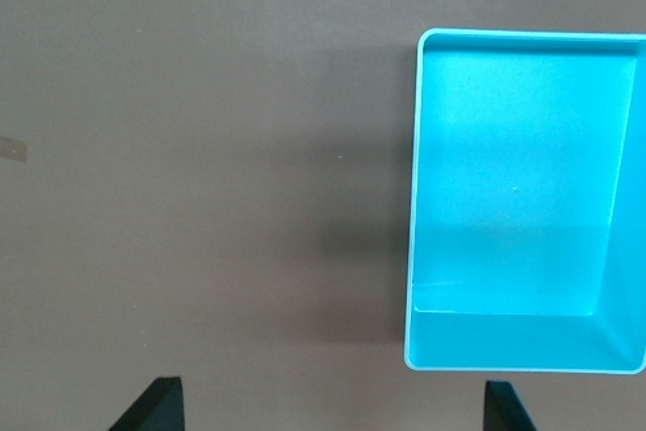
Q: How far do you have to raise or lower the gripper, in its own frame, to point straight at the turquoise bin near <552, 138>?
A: Up: 8.8 cm
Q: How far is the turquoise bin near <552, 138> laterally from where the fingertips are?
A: Right: 20.4 cm
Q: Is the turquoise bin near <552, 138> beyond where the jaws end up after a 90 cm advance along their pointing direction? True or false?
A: False
